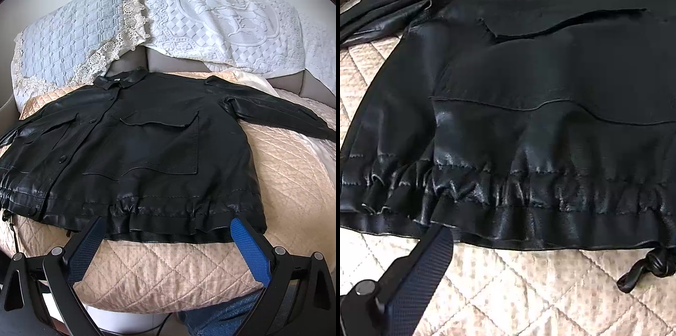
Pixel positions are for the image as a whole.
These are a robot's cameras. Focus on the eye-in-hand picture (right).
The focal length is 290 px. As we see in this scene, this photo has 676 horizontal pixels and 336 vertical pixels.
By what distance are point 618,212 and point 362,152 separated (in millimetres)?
155

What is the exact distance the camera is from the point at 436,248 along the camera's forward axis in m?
0.102

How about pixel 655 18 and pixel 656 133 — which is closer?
pixel 656 133

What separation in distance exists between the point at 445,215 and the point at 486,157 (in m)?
0.038

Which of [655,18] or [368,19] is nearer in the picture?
[655,18]

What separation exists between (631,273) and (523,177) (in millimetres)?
72

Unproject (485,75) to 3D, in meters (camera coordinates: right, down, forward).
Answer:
(-0.016, -0.062, 0.189)

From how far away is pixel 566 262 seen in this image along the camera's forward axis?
0.140 m

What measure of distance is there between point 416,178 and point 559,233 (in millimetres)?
83

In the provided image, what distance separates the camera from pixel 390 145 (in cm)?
17.2

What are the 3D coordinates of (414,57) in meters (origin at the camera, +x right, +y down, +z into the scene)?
(-0.086, -0.094, 0.235)

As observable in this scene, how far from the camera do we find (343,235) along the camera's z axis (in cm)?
16.9

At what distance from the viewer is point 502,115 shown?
169mm

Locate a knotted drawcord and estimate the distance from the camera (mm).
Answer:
(646, 269), 122 mm

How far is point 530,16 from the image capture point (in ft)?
0.823

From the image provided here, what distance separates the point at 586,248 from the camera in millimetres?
131

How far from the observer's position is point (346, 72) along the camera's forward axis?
0.891 feet

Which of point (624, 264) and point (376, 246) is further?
point (376, 246)
